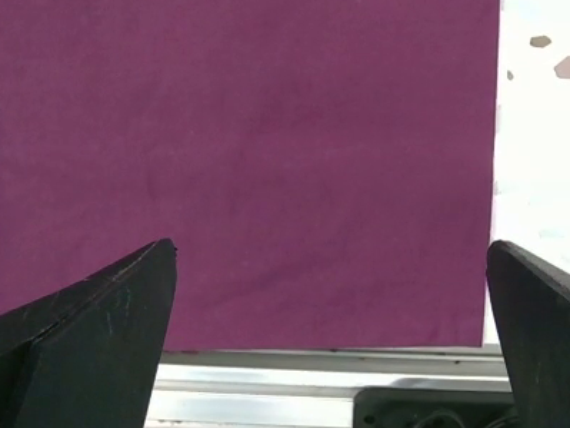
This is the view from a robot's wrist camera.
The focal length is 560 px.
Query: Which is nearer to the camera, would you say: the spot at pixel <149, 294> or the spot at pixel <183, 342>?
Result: the spot at pixel <149, 294>
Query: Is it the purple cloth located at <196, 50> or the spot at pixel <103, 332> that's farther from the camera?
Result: the purple cloth located at <196, 50>
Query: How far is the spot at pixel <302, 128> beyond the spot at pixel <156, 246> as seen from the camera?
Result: around 14.7 cm
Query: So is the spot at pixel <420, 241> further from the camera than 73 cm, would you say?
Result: no
